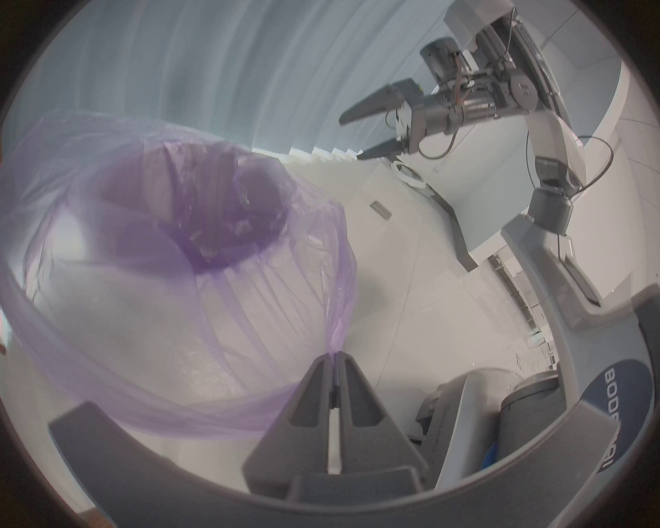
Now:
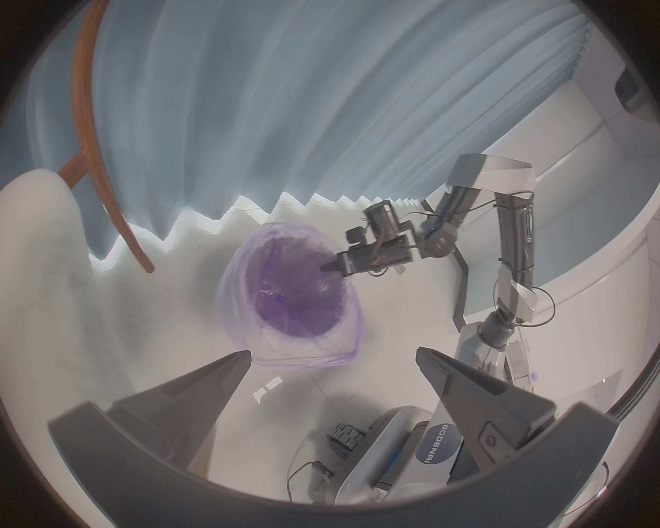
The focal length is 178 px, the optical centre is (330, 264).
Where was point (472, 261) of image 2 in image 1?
[455, 201]
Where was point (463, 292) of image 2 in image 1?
[457, 231]
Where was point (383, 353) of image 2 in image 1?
[399, 314]
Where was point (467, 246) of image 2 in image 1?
[446, 187]
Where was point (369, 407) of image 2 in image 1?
[406, 393]
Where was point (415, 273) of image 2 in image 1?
[403, 218]
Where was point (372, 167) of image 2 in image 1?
[317, 103]
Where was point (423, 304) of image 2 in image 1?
[423, 248]
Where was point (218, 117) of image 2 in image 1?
out of view
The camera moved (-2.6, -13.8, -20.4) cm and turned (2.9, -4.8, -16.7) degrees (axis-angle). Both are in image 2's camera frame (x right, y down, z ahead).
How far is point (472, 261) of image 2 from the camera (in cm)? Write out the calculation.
Match in image 1: (455, 201)
Lens distortion: too large to triangulate
Estimated depth ~ 182.1 cm
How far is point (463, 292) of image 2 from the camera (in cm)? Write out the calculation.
Match in image 1: (457, 231)
Lens distortion: too large to triangulate
Estimated depth ~ 144.8 cm
